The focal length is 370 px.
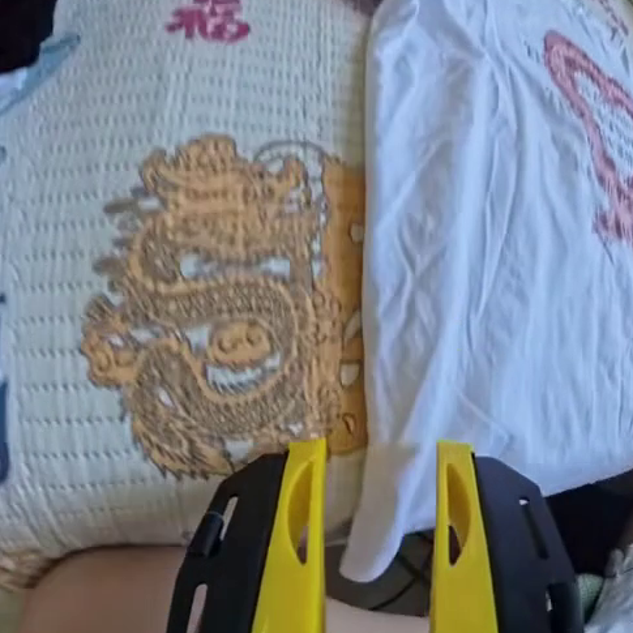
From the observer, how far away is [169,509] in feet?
0.571

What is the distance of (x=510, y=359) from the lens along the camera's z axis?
0.263 meters

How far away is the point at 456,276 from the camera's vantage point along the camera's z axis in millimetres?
247

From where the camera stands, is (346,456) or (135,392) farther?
(346,456)

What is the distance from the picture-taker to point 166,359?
0.583 ft

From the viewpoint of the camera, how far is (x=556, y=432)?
0.908 ft

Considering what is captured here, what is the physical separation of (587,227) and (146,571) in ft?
1.563

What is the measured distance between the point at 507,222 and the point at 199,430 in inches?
10.70

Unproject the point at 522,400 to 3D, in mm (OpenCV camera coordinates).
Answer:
(167, 60, 261)

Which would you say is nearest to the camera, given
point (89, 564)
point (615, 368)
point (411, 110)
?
point (89, 564)

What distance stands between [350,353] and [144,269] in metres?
0.123

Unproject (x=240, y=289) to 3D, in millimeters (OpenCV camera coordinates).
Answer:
(-40, -15, 198)

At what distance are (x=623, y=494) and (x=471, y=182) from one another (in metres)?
0.764

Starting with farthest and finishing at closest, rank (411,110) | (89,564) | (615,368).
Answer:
(615,368)
(411,110)
(89,564)

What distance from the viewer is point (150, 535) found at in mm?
177

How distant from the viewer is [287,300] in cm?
20.7

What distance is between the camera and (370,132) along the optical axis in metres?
0.242

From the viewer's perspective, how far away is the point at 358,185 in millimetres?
235

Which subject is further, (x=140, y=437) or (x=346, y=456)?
(x=346, y=456)

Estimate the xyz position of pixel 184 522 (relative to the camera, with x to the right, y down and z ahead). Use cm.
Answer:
(-8.0, 11.0, 18.0)

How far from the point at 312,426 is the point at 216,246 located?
11.2cm

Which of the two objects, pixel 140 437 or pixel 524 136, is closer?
pixel 140 437

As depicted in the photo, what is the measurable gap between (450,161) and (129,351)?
0.246 meters
